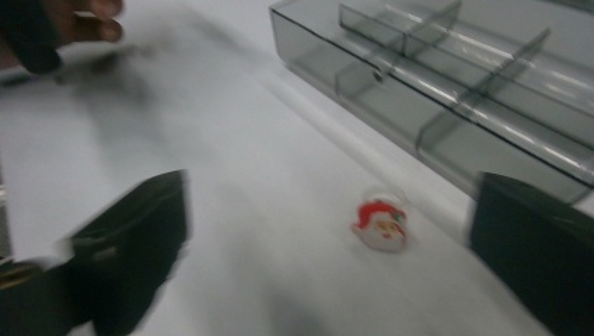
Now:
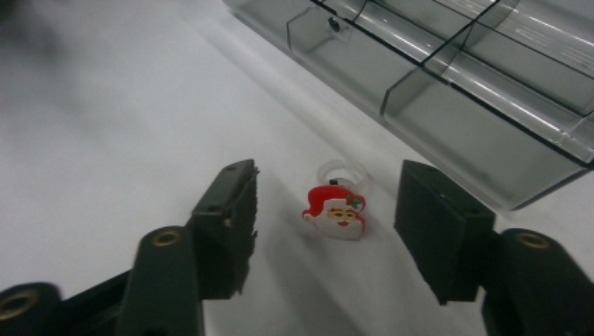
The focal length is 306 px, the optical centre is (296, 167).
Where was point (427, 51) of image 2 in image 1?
[455, 97]
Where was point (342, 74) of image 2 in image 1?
[382, 116]
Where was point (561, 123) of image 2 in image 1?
[580, 159]
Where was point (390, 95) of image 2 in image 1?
[424, 134]
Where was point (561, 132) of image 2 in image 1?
[579, 165]
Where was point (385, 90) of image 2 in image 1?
[419, 129]
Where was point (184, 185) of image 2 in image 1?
[248, 203]
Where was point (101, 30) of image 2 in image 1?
[180, 79]
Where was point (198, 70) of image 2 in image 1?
[259, 112]
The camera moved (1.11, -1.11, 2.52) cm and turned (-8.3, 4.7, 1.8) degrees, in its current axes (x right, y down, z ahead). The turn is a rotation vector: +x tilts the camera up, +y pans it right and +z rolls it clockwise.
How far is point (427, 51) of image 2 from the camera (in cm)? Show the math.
In image 1: (455, 97)
Lens distortion: small
Without the rotation = (455, 97) rotated by (8.3, -4.7, -1.8) degrees = (428, 47)
Shift in y = 47 − 51 = -4 px, too small to triangulate
Depth ≈ 15.6 cm
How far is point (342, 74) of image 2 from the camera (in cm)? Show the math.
In image 1: (382, 116)
Lens distortion: small
Without the rotation = (382, 116) rotated by (8.3, -4.7, -1.8) degrees = (356, 68)
Shift in x = 356 − 342 = 14 px
Pixels from centre = 356 − 296 = 60 px
Depth = (focal length × move right − pixels from centre × move ahead) / shift = (306 × 1.11 − 60 × 2.52) / 14 = (339.66 − 151.2) / 14 = 188.46 / 14 = 13.5 cm
